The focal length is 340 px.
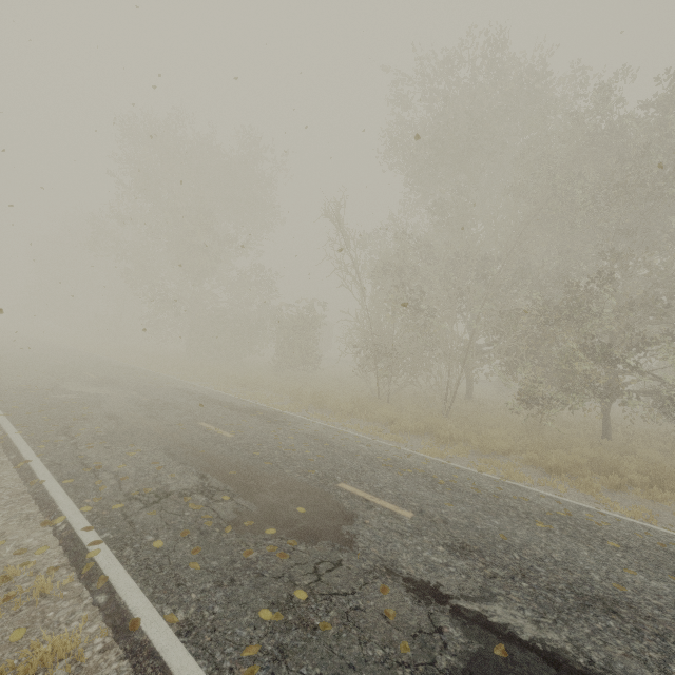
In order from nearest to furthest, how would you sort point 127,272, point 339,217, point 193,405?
point 193,405
point 339,217
point 127,272

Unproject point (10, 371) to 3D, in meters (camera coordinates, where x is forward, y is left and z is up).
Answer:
(14.28, 13.86, -1.45)

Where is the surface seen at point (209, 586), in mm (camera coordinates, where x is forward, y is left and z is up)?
(3648, 1385, -2696)

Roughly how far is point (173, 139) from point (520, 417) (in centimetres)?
2906

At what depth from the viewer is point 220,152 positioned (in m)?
25.6

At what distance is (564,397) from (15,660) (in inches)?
562

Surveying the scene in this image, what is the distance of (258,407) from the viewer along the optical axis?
12.7m

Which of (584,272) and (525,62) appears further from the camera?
(525,62)

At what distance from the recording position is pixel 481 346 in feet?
62.3

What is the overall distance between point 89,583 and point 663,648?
5980 millimetres

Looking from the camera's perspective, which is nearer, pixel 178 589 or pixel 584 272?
pixel 178 589

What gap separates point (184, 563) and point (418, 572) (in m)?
2.80

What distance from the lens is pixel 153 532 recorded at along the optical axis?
450cm

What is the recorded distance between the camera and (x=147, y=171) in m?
24.5

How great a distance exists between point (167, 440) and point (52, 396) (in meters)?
6.14

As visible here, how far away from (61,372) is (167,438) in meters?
10.9

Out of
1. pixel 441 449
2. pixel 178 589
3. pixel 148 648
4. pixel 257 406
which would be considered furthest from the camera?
pixel 257 406

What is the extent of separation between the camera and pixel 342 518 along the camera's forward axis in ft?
17.1

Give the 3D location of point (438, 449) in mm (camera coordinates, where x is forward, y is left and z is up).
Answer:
(10367, -3094, -3450)

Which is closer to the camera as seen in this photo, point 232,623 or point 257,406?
point 232,623

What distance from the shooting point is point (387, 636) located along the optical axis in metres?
3.22

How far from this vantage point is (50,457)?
651 centimetres

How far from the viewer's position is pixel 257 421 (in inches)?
410
